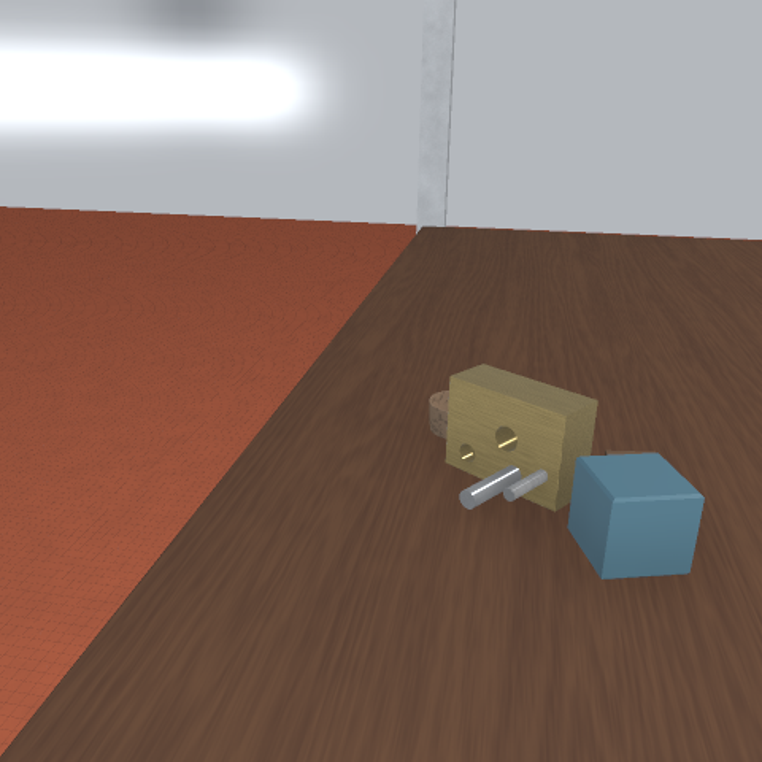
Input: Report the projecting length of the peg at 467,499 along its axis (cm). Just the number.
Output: 4.1
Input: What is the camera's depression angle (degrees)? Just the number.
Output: 21
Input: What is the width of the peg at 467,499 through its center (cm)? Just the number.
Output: 1.1
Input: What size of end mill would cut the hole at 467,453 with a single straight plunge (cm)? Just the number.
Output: 1.2
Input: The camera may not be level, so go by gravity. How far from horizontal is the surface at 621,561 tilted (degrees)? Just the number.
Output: 90
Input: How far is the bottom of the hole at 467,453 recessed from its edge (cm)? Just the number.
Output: 0.9
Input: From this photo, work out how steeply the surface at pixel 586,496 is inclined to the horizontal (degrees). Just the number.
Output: 90
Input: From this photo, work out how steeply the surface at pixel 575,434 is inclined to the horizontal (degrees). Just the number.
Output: 90
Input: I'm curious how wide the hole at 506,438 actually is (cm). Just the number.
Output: 1.5
